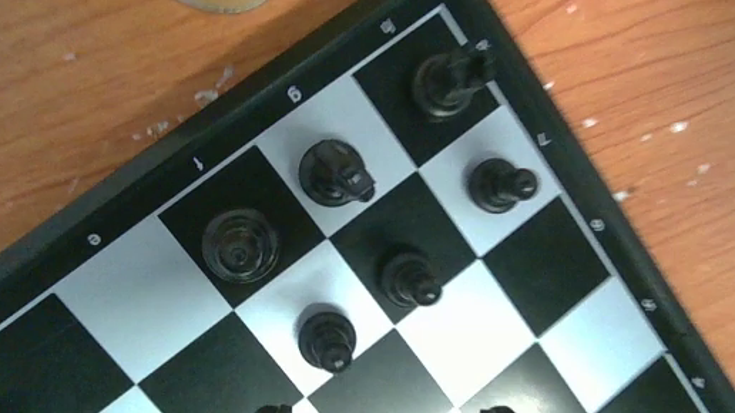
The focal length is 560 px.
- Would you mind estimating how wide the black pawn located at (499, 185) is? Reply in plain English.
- The span of the black pawn located at (499, 185) from edge to edge is 1.5 centimetres.
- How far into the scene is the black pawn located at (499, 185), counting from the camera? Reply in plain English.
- Along the camera's viewing axis, the black pawn located at (499, 185) is 15.0 centimetres out.
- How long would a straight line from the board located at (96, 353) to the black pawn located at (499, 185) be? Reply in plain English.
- The distance from the board located at (96, 353) to the black pawn located at (499, 185) is 11.4 centimetres.
